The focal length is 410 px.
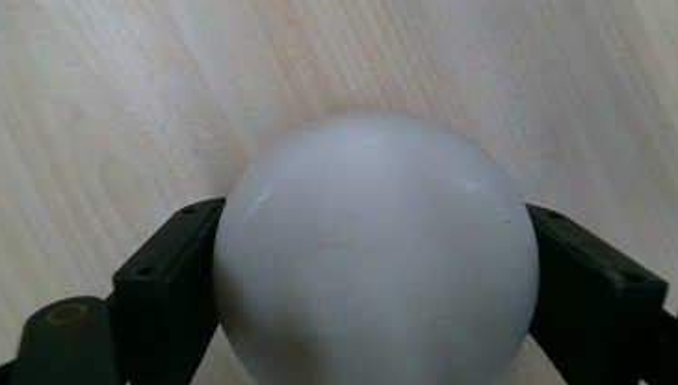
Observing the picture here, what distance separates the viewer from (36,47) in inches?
4.09

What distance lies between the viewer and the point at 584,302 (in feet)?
0.23

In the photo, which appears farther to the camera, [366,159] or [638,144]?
[638,144]

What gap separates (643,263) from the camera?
0.12m

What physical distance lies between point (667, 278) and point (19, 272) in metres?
0.19

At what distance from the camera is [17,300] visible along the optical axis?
0.11m

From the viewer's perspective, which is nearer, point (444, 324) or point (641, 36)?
point (444, 324)

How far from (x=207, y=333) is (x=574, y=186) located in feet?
0.33

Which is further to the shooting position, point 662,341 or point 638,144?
point 638,144

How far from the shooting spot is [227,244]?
74 millimetres

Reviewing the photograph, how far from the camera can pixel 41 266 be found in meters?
0.11

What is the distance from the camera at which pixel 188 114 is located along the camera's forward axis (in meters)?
0.11

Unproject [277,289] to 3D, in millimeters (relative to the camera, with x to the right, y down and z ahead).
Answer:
(-11, 17, 71)

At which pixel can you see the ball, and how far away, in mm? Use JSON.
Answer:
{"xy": [376, 268], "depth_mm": 69}

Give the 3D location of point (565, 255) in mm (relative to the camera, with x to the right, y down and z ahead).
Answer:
(42, 12, 76)

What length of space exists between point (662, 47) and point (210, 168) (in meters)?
0.12

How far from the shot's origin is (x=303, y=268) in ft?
0.23
